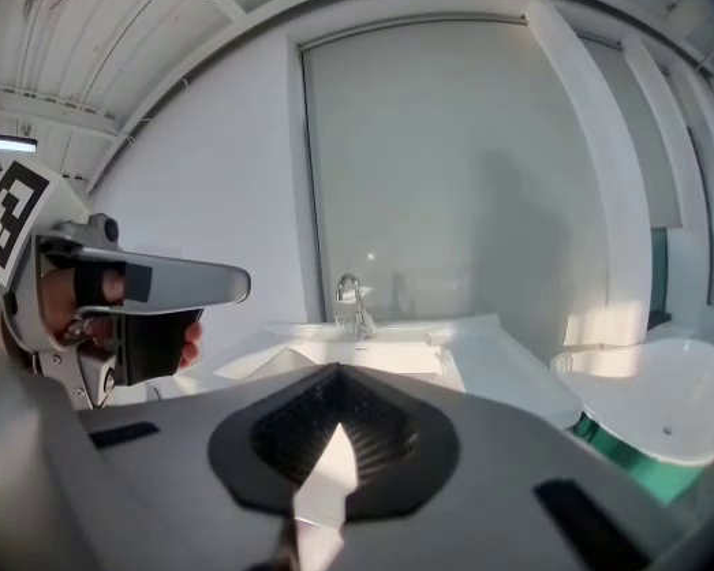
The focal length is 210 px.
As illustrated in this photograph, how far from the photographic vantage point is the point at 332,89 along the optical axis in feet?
2.67

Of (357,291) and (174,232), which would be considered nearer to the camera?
(357,291)

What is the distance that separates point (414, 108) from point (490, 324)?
989mm

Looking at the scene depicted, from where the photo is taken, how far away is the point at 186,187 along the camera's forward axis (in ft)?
3.09

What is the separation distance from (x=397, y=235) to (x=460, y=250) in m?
0.27

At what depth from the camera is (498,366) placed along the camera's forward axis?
0.46 metres

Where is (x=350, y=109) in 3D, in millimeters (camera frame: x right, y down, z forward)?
(-29, -869, 815)

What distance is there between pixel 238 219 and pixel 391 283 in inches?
30.80

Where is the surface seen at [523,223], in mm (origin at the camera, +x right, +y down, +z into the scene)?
(715, -250, 720)

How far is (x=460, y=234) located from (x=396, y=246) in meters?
0.28

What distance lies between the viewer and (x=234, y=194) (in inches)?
33.77

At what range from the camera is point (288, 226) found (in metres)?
0.81

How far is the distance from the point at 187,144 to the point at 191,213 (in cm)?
51.1

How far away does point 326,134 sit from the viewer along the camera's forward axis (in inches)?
33.88

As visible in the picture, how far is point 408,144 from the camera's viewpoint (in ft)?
2.58

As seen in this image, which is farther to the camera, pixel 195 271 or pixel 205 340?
pixel 205 340

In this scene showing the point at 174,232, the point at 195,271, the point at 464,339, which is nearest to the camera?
the point at 195,271

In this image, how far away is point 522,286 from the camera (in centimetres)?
75.8

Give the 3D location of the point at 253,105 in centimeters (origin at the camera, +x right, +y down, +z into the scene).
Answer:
(-54.2, -92.9, 76.9)

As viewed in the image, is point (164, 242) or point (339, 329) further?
point (164, 242)

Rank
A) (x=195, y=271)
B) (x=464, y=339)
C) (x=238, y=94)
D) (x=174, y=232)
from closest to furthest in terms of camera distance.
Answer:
(x=195, y=271), (x=464, y=339), (x=238, y=94), (x=174, y=232)

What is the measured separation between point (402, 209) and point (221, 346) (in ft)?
3.85

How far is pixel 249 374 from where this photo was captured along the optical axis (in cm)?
54.8
